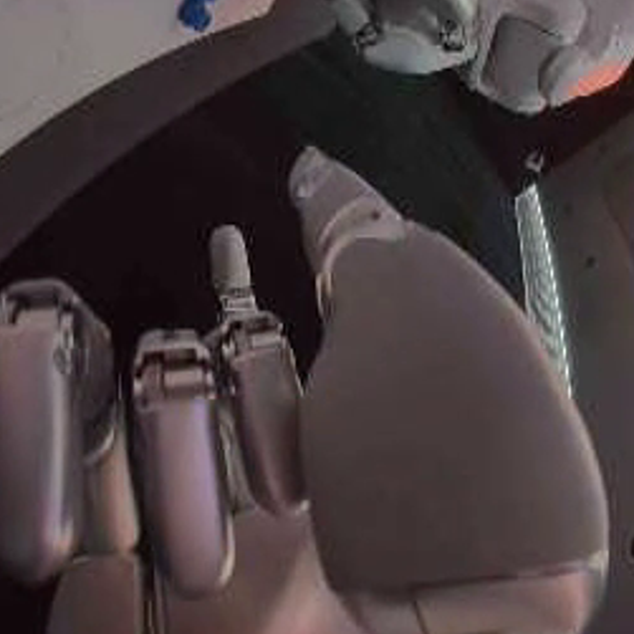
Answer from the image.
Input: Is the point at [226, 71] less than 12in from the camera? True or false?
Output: False
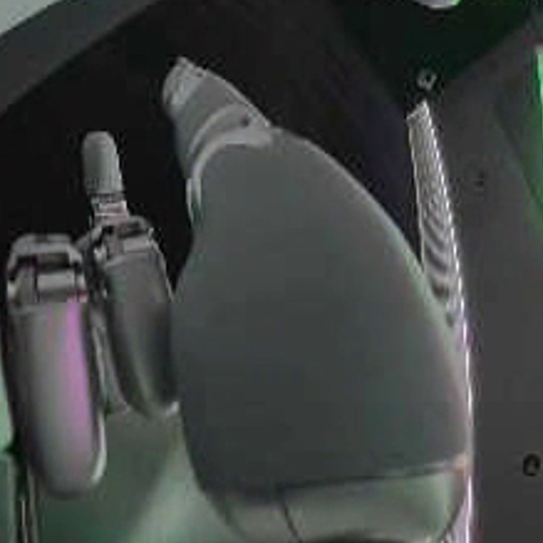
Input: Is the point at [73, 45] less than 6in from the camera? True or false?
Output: False
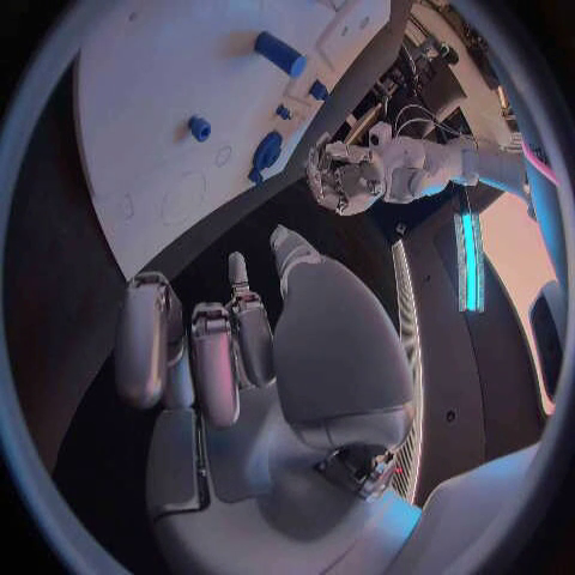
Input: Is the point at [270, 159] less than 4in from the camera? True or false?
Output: False
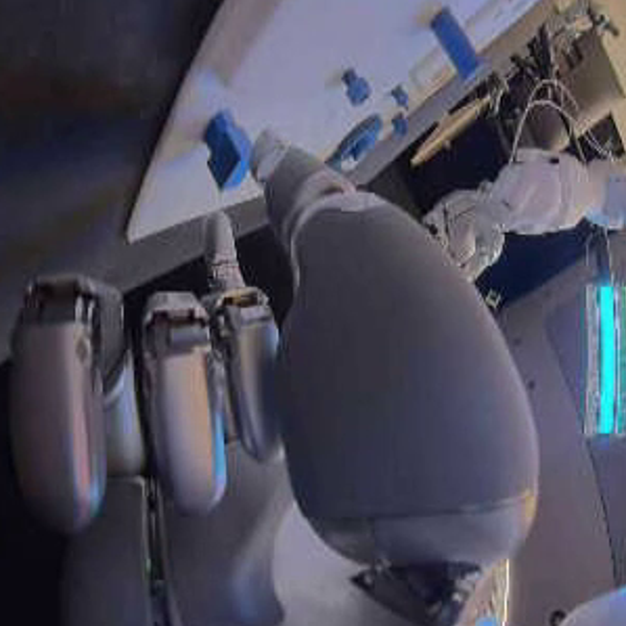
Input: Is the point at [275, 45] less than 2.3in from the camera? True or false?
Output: False
